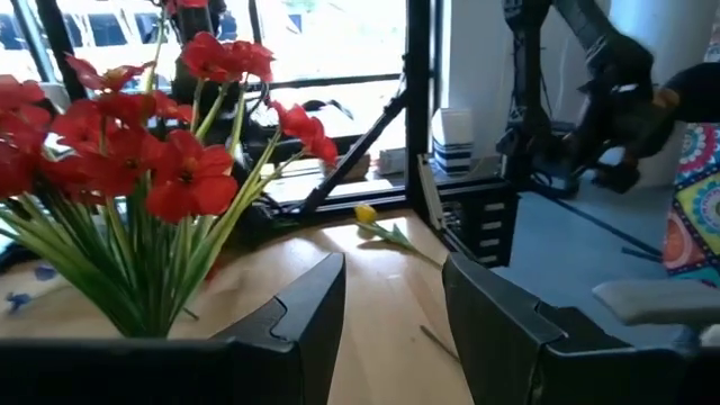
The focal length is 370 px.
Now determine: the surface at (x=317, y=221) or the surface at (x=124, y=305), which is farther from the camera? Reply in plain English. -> My answer is the surface at (x=317, y=221).
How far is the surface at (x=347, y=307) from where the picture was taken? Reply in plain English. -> Its depth is about 47.4 cm.
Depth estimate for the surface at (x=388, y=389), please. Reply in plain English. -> Approximately 35.7 cm.
